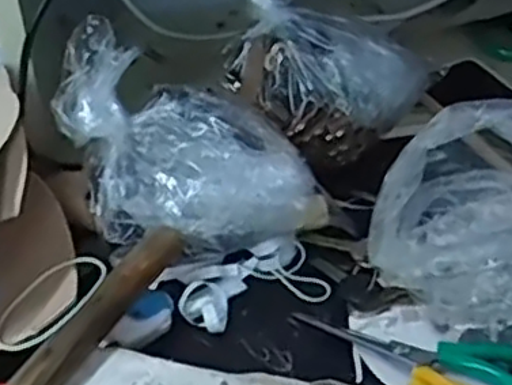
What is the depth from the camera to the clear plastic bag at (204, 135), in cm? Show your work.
Edges: (63, 60), (325, 218)
Physical span across the line of sight ≈ 20.7 cm
Span in pixels = √((325 − 63)² + (218 − 60)²) = 306 px
Focal length ≈ 790 px
Distance = focal length × physical span / span in pixels = 790 × 20.7 / 306 = 53.4 cm
